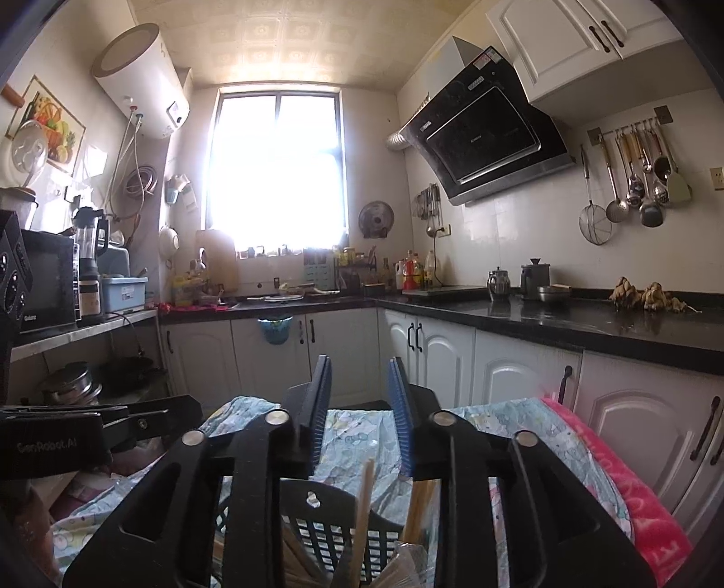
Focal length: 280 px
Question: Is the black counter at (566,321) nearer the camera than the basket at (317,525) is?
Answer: nope

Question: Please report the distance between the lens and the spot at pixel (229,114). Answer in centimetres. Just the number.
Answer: 187.4

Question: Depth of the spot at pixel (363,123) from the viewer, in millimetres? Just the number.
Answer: 2123

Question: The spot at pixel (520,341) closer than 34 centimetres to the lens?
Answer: nope

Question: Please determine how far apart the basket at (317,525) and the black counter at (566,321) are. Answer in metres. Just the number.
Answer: 0.654

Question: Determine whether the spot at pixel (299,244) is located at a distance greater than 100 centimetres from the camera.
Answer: yep

